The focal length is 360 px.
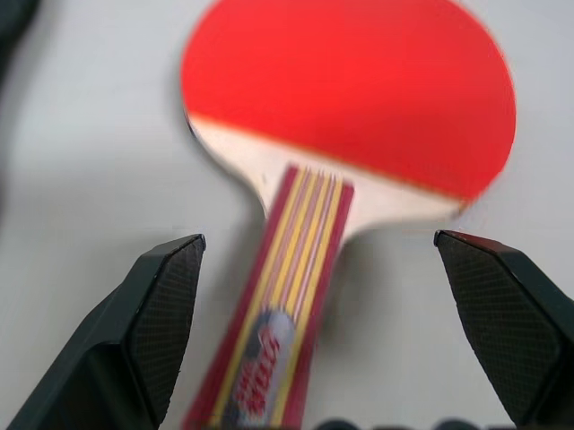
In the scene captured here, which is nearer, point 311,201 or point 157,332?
point 157,332

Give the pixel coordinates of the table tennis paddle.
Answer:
(350, 108)

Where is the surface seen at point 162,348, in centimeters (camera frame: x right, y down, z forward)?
(-2.4, 2.7, 7.1)

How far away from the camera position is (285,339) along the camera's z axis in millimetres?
101

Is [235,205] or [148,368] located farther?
[235,205]

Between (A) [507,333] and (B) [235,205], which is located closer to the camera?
(A) [507,333]

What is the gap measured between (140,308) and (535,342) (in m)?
0.072

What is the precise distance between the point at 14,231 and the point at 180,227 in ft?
0.194

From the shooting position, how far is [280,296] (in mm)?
106

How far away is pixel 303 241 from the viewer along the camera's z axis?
0.385 ft

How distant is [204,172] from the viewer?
147 mm

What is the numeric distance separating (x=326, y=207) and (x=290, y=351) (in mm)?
51

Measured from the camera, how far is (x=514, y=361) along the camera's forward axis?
0.228 ft

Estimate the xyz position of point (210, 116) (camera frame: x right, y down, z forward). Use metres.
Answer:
(-0.028, -0.038, 0.138)

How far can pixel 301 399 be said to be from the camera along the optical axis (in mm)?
97

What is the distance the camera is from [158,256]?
7.7cm

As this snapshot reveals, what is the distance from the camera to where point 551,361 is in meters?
0.060

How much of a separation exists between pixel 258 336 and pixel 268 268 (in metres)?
0.021
